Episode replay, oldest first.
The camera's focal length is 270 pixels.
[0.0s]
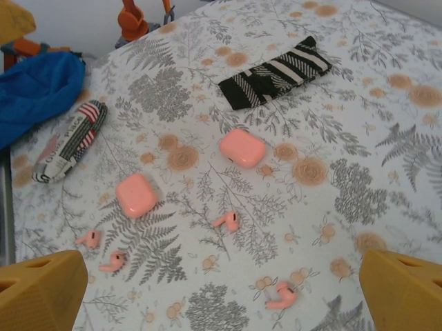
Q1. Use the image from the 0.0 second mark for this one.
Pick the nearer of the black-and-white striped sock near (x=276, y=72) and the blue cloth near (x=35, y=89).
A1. black-and-white striped sock

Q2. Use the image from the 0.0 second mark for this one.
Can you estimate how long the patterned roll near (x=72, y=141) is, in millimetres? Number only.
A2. 158

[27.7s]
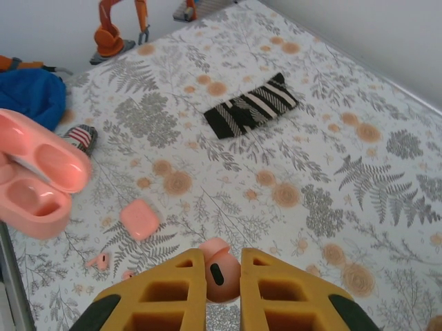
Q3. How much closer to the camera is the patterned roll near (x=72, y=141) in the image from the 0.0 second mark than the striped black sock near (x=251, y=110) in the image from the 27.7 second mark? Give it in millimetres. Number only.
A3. 88

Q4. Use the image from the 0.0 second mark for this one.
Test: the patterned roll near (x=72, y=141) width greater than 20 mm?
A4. Yep.

